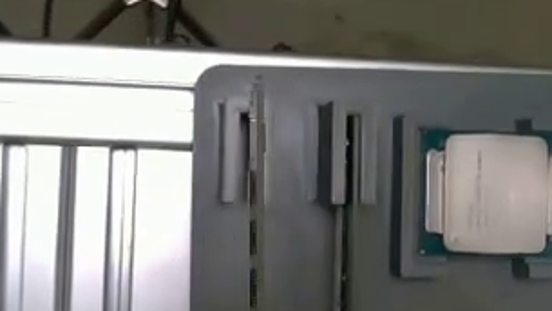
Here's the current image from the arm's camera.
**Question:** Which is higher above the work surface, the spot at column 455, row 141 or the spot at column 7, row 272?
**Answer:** spot at column 455, row 141

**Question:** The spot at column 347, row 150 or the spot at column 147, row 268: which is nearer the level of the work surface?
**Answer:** spot at column 147, row 268

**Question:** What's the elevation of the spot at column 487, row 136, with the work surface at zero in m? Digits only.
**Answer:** 0.024

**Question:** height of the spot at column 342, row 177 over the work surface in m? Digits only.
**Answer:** 0.029

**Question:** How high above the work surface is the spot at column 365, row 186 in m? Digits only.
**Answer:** 0.031

